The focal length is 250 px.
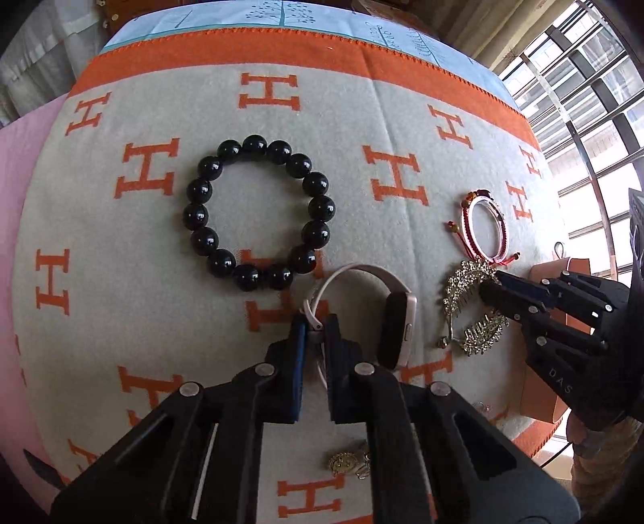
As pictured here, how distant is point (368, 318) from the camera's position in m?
0.139

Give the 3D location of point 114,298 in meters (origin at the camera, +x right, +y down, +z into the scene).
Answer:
(-0.119, 0.027, 0.109)

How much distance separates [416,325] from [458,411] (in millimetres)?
95

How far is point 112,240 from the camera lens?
114 mm

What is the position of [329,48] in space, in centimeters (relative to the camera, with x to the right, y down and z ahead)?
(1.5, -20.6, 18.6)

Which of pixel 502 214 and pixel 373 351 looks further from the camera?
pixel 502 214

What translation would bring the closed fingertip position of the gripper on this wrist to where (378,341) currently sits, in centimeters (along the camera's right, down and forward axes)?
(3.8, 1.8, 0.7)

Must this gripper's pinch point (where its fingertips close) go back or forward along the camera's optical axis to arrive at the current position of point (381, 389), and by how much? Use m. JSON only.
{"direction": "back", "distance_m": 0.065}

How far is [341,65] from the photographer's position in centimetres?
18.2

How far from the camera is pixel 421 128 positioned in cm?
18.3

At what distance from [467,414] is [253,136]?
0.166 metres

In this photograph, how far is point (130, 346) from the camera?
0.106 metres

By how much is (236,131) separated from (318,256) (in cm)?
10.0

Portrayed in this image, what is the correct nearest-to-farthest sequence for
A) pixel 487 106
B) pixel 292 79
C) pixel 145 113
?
pixel 145 113
pixel 292 79
pixel 487 106

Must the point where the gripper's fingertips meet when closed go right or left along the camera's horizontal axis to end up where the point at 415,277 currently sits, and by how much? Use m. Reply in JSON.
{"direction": "right", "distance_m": 0.065}

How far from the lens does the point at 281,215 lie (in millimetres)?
140

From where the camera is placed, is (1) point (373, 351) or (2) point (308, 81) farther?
(2) point (308, 81)

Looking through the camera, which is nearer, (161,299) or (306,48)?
(161,299)

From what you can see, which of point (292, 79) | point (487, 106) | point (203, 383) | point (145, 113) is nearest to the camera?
point (203, 383)

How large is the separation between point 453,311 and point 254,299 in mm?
133

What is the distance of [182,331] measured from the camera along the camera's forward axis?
116 millimetres

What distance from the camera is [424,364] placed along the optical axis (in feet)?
0.460

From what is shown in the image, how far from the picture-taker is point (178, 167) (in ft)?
0.436

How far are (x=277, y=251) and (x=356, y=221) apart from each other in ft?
0.169

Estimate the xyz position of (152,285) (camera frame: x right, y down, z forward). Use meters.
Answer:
(-0.091, 0.019, 0.116)

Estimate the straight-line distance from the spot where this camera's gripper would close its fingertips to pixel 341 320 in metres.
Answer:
0.016

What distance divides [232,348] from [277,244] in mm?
63
